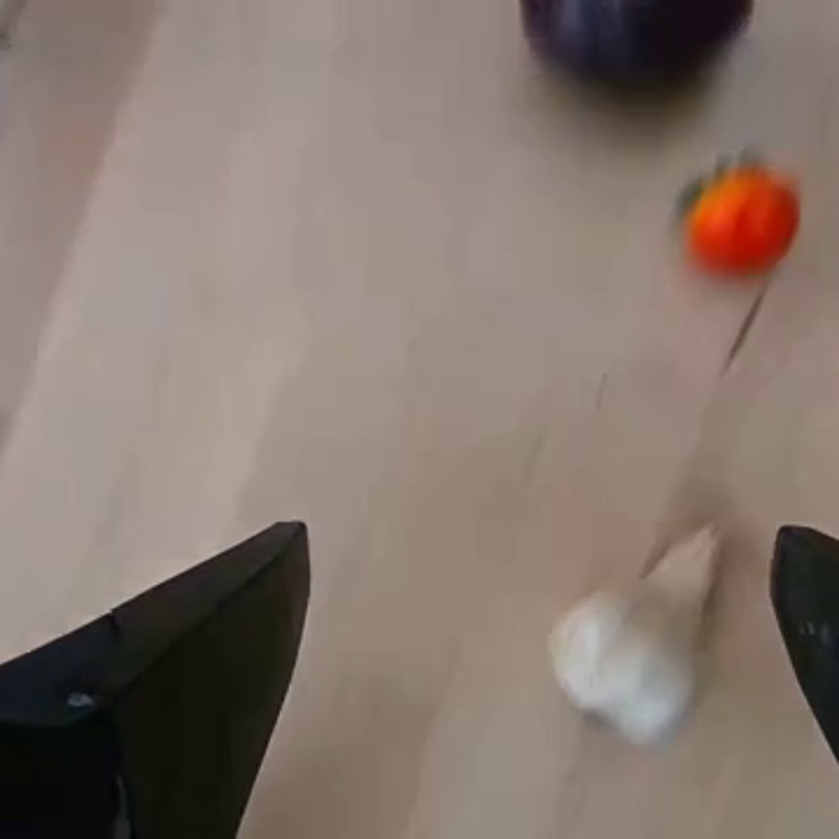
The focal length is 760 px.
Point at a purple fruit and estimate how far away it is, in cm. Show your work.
Location: (623, 43)
Edges: (532, 43), (725, 43)
Apparent size = 725 − 532 = 193 px
True size ≈ 5.9 cm
Distance from the camera = focal length × true size ÷ apparent size = 760 × 5.9 ÷ 193 = 23.2 cm
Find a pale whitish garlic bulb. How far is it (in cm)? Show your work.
Location: (623, 642)
Edges: (566, 617), (694, 638)
Apparent size = √((694 − 566)² + (638 − 617)²) = 130 px
True size ≈ 4.6 cm
Distance from the camera = focal length × true size ÷ apparent size = 760 × 4.6 ÷ 130 = 26.9 cm
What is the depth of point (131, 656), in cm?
6.7
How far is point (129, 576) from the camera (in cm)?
29.2
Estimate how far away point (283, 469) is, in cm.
28.4
